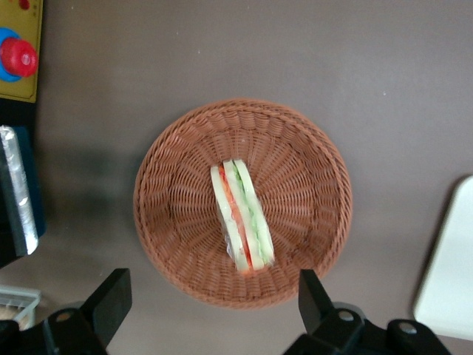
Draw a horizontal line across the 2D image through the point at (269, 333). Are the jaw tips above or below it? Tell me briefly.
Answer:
The jaw tips appear above the point at (269, 333) in the 2D image.
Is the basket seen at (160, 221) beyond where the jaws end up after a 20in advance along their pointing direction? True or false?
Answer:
false
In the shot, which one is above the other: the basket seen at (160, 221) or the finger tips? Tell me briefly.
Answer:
The basket seen at (160, 221) appears above the finger tips in the shot.
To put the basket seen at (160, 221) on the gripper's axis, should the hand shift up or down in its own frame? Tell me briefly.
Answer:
It's down.
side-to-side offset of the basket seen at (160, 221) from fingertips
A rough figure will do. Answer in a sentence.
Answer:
Seen from the wrist camera, the basket seen at (160, 221) is offset from the fingertips by 0.10m left.
